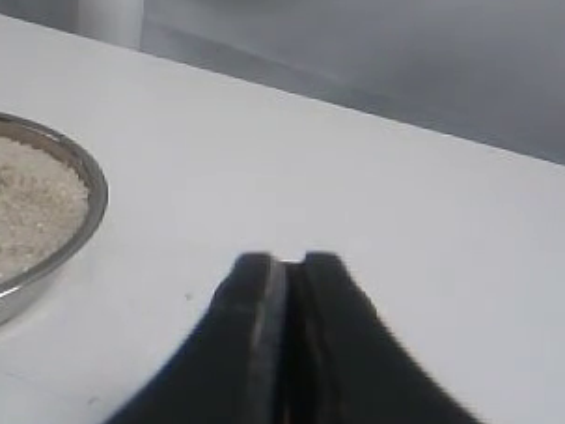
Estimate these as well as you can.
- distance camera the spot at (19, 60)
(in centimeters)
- Looks like 76.4cm.
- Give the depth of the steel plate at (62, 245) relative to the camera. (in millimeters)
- Estimated at 472mm.
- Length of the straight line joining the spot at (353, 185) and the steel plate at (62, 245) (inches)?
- Estimated: 9.2in.
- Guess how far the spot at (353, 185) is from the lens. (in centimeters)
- Depth: 63.8cm.
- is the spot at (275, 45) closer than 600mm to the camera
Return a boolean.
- false
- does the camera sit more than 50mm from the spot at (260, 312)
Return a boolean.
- true
